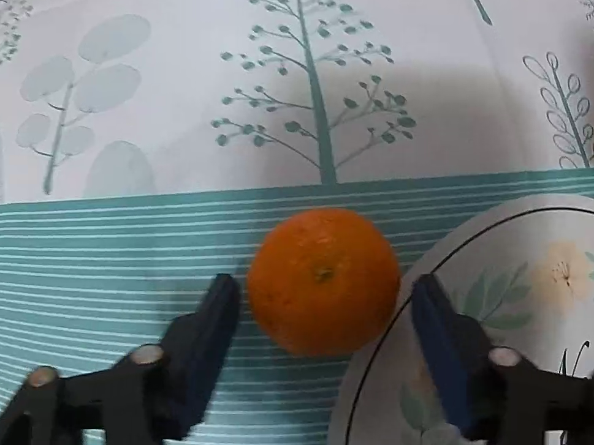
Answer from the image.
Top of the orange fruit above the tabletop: 3.5 cm
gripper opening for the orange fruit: 4.4 cm
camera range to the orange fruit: 9.7 cm
